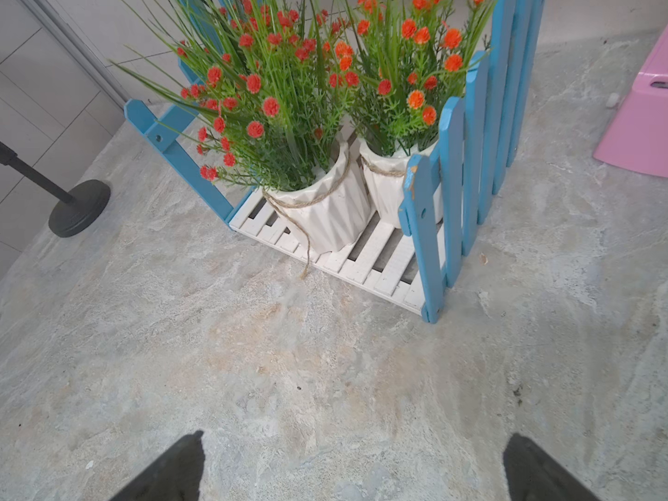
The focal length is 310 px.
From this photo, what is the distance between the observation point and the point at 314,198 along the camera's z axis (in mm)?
279

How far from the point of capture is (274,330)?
337 millimetres

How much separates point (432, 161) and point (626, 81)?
13.40 inches

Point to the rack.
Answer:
(465, 169)

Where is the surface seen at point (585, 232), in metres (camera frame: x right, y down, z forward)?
(0.229, -0.014, 0.269)

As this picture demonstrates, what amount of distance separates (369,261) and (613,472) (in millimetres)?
232

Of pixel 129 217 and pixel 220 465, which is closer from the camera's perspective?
pixel 220 465

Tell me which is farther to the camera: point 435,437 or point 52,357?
point 52,357

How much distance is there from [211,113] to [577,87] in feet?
1.309

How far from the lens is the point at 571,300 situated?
9.67 inches

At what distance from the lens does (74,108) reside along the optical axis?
0.759 meters

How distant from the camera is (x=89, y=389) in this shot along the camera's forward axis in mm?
391

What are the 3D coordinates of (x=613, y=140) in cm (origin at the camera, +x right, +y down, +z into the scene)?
(26.1, -9.5, 27.7)

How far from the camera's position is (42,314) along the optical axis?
19.89 inches

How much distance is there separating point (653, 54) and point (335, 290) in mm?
328

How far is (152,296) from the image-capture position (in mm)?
436

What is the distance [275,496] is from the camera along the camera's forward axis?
0.255m

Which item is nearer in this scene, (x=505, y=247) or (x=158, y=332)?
(x=505, y=247)
